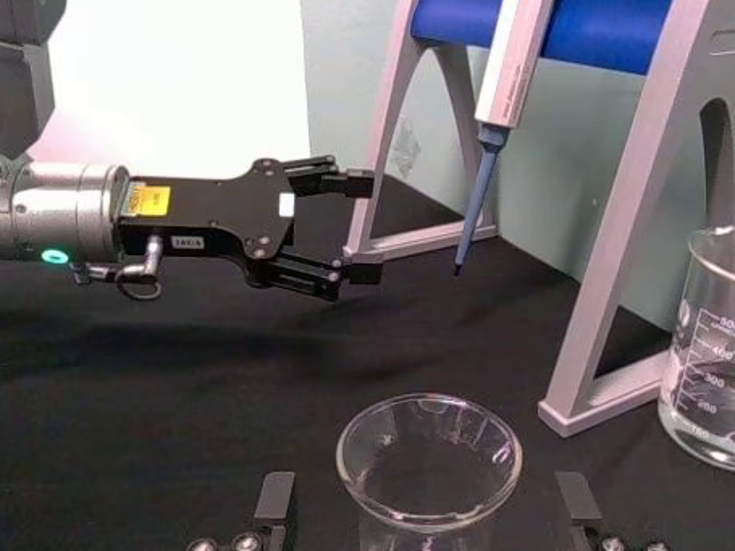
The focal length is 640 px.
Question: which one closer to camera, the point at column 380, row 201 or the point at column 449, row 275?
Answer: The point at column 449, row 275.

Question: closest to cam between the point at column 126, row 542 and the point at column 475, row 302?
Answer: The point at column 126, row 542.

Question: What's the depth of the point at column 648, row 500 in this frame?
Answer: 12.9 in.

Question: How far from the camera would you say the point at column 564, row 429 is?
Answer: 14.6 in.

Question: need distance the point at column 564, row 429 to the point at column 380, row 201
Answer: 17.7 in.

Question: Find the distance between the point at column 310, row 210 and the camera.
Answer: 28.9 in.

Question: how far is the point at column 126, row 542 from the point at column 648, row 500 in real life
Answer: 10.5 in.

